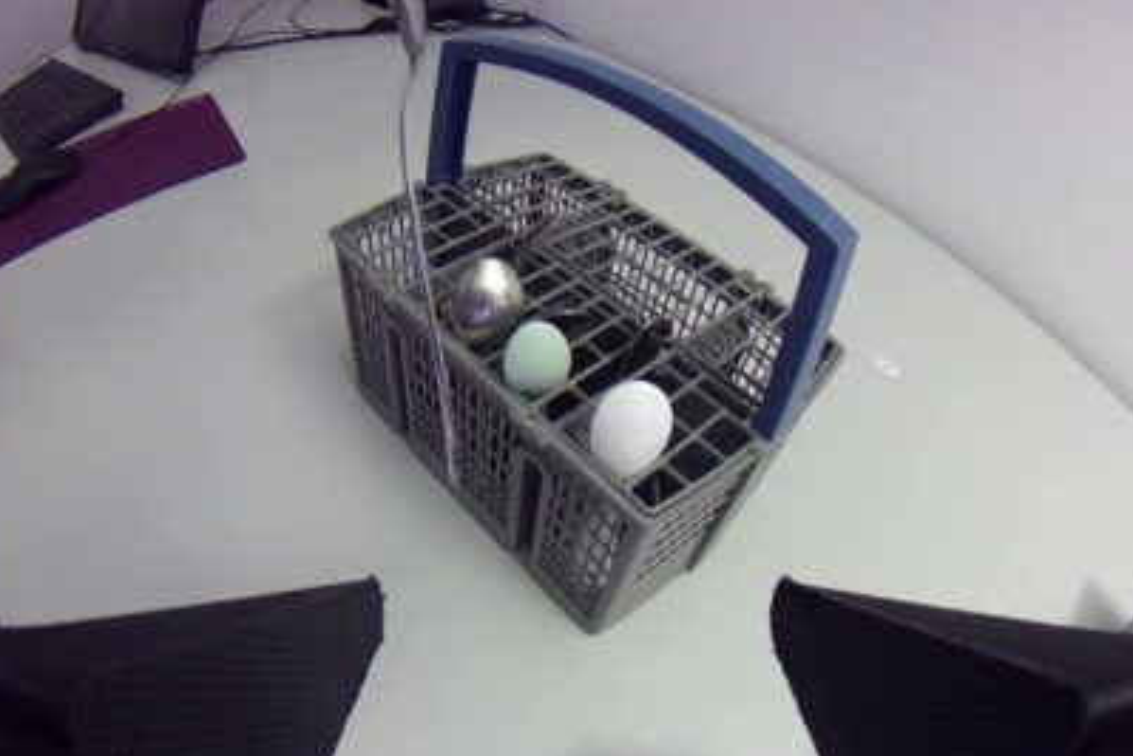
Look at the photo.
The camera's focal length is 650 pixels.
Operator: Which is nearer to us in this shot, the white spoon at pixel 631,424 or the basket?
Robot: the white spoon
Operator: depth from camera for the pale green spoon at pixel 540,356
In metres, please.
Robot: roughly 0.226 m
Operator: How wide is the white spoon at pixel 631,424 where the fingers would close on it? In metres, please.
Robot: roughly 0.032 m
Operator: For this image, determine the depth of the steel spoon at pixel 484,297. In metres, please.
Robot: roughly 0.244 m
